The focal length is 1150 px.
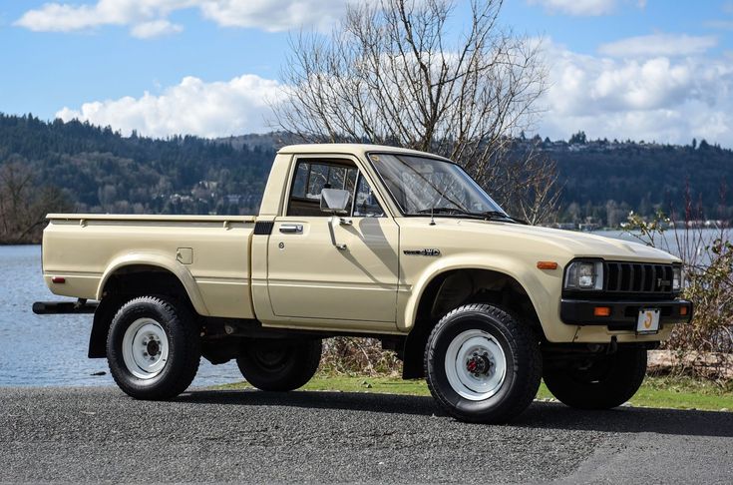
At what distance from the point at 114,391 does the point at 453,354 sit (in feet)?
13.0

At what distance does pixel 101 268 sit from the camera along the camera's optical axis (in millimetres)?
10445

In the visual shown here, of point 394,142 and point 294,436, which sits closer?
point 294,436

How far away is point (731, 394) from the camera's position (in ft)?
42.4

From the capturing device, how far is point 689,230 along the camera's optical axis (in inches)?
563

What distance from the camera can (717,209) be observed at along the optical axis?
14656 millimetres

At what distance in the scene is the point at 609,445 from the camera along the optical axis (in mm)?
7762

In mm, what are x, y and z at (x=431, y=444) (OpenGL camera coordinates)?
(435, -1355, -7715)

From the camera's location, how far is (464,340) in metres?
8.70

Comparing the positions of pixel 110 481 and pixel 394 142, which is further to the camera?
pixel 394 142

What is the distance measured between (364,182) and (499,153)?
906 centimetres

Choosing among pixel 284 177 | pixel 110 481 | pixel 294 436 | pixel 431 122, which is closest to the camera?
pixel 110 481

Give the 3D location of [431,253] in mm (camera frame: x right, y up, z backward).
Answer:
(494, -87, -8758)

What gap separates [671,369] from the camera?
14.1 m

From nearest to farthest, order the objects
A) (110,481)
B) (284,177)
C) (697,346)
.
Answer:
1. (110,481)
2. (284,177)
3. (697,346)

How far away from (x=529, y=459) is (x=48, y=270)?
5.42m

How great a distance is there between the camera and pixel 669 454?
7438 millimetres

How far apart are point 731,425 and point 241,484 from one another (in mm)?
4346

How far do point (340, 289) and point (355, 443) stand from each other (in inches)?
68.6

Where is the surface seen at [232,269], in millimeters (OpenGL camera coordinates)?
(-1131, -232, -9727)

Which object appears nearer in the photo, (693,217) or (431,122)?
(693,217)

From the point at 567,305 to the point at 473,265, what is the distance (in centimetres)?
77

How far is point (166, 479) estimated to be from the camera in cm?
662
